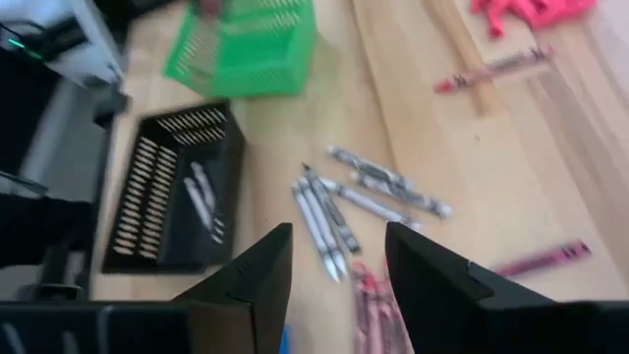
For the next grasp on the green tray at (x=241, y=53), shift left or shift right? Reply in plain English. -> Relative to my fingers, the green tray at (x=241, y=53) is on my left.
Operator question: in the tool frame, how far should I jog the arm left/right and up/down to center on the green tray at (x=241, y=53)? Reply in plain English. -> Aligning the claw with the green tray at (x=241, y=53) in the gripper's frame takes 3.8 inches left and 2.5 inches up.
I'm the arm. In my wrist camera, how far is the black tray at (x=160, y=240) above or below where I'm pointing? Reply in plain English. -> The TCP, moving up or down in the tool frame to center on the black tray at (x=160, y=240), needs to go 4.4 inches down.
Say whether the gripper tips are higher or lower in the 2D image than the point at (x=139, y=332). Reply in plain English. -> The gripper tips are higher in the 2D image.
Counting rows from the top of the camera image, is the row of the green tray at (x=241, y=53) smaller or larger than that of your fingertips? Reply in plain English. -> The row number is smaller for the green tray at (x=241, y=53).
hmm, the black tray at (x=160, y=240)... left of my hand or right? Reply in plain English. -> The lateral correction needed for the black tray at (x=160, y=240) is to the left.
